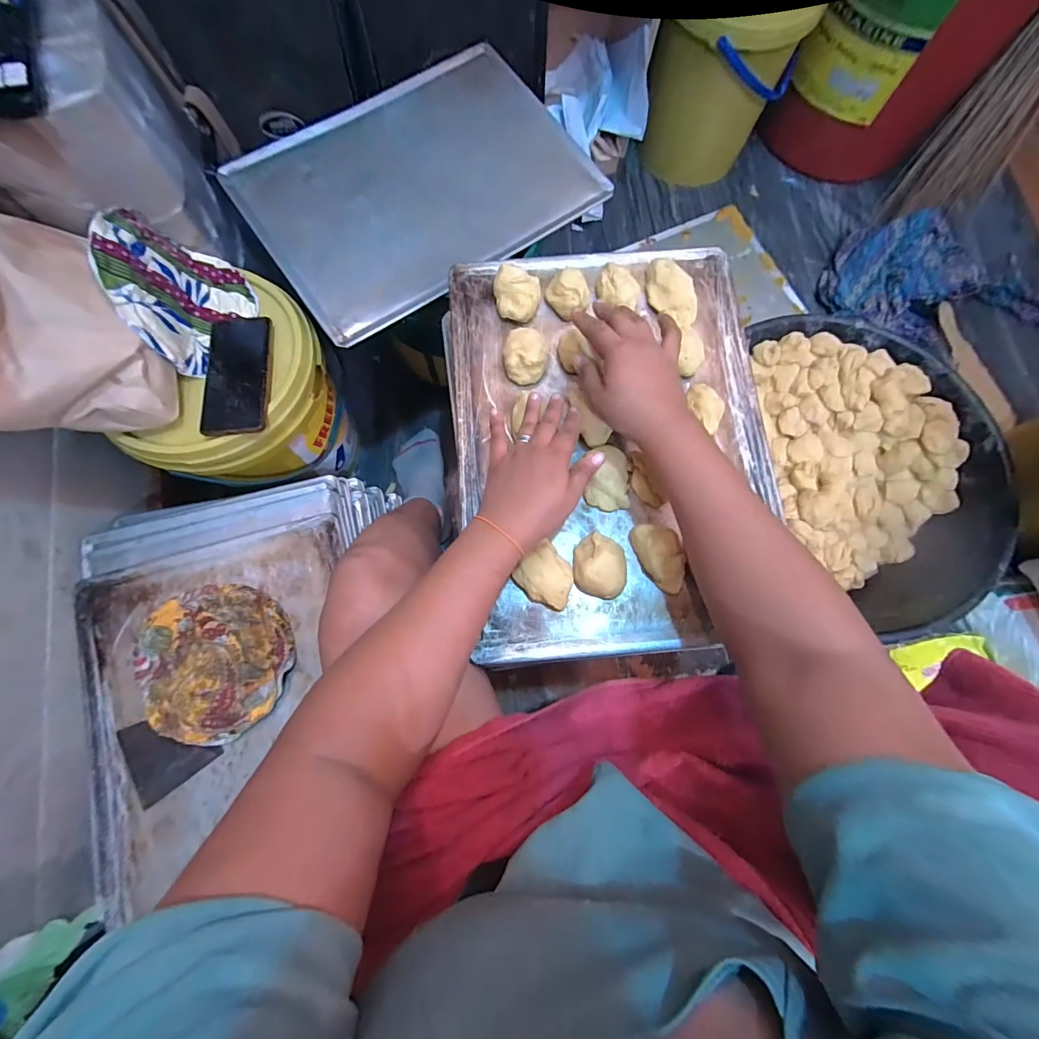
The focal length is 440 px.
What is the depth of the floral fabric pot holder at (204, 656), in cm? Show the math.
Edges: (132, 663), (294, 663)
True size ≈ 20.1 cm
Apparent size = 294 - 132 = 162 px
Distance = focal length × true size / apparent size = 440 × 20.1 / 162 = 54.6 cm
